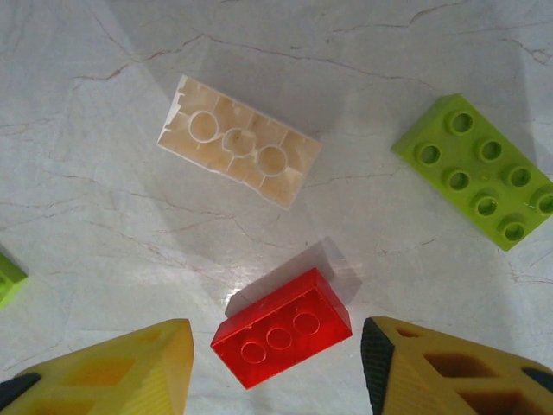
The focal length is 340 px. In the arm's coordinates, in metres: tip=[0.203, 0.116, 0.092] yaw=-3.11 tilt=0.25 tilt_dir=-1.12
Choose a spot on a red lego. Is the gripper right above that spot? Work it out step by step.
Red lego: at (302, 319)
Going straight down, the gripper lands at: (293, 239)
Gap right in the picture ~ 0.005 m
Gap up in the picture ~ -0.033 m
Picture right, in the arm's axes = (cos(yaw), sin(yaw)) = (cos(-3.11), sin(-3.11)) = (-1.000, -0.032)
Picture up, in the arm's axes = (-sin(yaw), cos(yaw)) = (0.032, -1.000)
Move = gap right * picture right + gap up * picture up = 0.005 * (-1.000, -0.032) + (-0.033) * (0.032, -1.000) = (-0.006, 0.033) m
New position = tip + move = (0.203, 0.116) + (-0.006, 0.033) = (0.197, 0.149) m
Distance to move = sqrt((-0.006)**2 + 0.033**2) = 0.034 m
Lined up (within 0.02 m)? 0.034 >= 0.02, so no
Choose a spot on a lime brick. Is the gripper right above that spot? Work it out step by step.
Lime brick: at (452, 146)
Going straight down, the gripper lands at: (293, 239)
Gap right in the picture ~ 0.065 m
Gap up in the picture ~ 0.048 m
Picture right, in the arm's axes = (cos(yaw), sin(yaw)) = (cos(-3.11), sin(-3.11)) = (-1.000, -0.032)
Picture up, in the arm's axes = (-sin(yaw), cos(yaw)) = (0.032, -1.000)
Move = gap right * picture right + gap up * picture up = 0.065 * (-1.000, -0.032) + 0.048 * (0.032, -1.000) = (-0.063, -0.050) m
New position = tip + move = (0.203, 0.116) + (-0.063, -0.050) = (0.140, 0.066) m
Distance to move = sqrt((-0.063)**2 + (-0.050)**2) = 0.080 m
Lined up (within 0.02 m)? 0.080 >= 0.02, so no
